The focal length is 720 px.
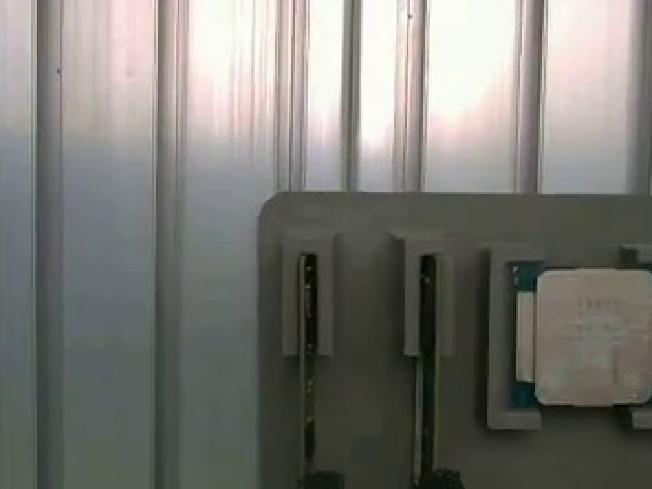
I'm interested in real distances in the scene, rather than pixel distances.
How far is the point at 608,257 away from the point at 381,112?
89 millimetres

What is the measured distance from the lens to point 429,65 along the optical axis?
0.797 feet

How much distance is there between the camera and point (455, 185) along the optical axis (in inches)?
9.53

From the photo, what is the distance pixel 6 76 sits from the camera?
0.24 m

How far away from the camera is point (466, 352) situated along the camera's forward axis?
23.3 centimetres

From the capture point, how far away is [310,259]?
0.21 m

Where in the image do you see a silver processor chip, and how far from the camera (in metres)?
[592,339], 0.223 metres

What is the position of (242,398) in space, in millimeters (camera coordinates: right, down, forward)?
(-28, 52, 242)

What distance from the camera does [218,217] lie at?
0.24m

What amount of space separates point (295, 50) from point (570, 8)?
0.308 feet

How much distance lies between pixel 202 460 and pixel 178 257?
6.9 centimetres

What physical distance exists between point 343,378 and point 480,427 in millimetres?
48

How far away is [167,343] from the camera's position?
244 mm

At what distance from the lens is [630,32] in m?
0.24

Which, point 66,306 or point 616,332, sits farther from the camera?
point 66,306

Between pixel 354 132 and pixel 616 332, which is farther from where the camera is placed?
pixel 354 132

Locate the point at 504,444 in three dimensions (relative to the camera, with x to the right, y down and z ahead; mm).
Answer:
(59, 66, 235)
